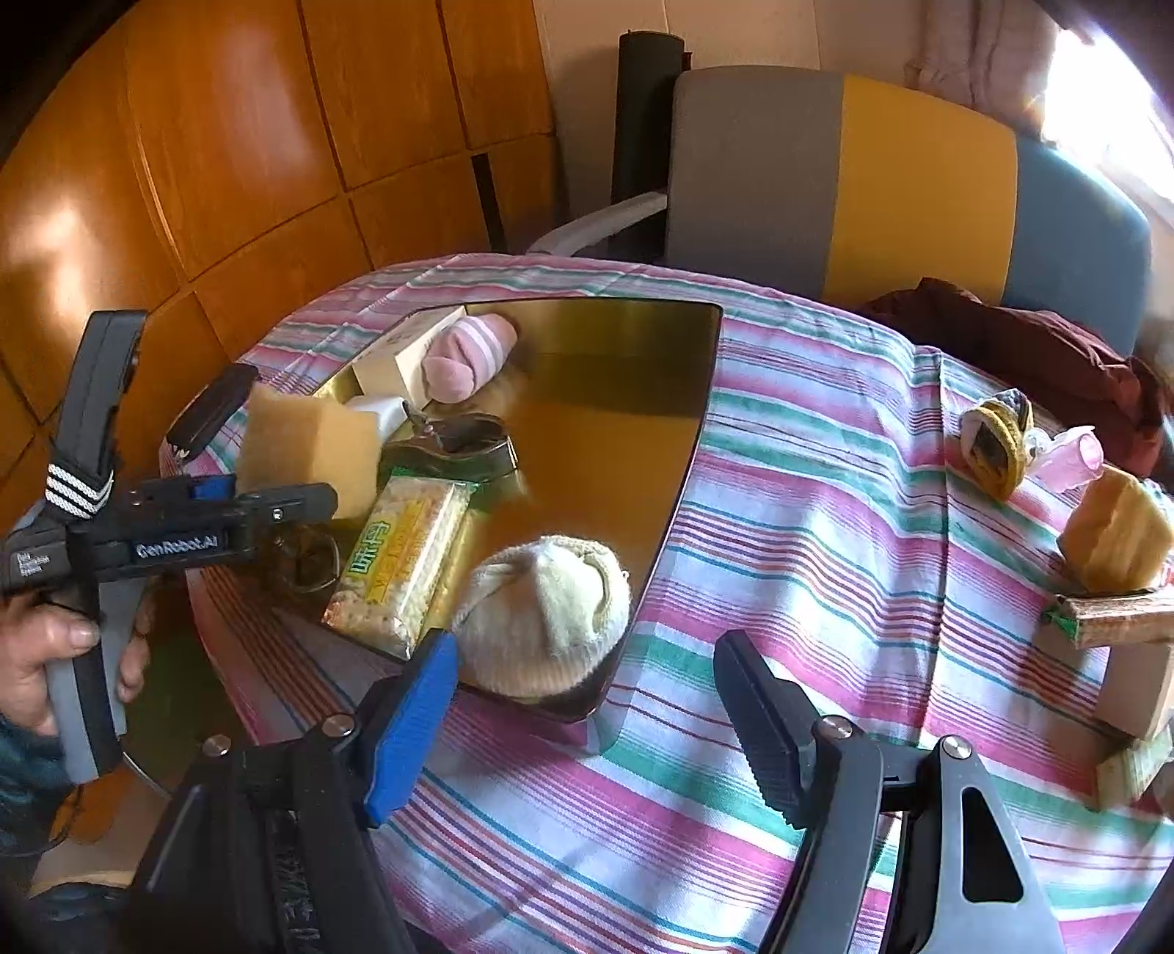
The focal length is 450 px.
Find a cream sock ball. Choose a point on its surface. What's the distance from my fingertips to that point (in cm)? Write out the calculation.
Where the fingertips would meet: pixel (589, 631), depth ≈ 12.9 cm
Cream sock ball: pixel (551, 616), depth ≈ 12.0 cm
Ahead = object depth − fingertip depth = 12.0 − 12.9 = -0.9 cm
Right of the fingertips ≈ -1.0 cm
Down from the fingertips ≈ -0.7 cm
Straight-line distance = √(ahead² + right² + down²) = √((-0.9)² + (-1.0)² + (-0.7)²) = 1.5 cm
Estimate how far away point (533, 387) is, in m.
0.33
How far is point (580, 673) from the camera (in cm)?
12.5
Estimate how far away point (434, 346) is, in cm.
31.6
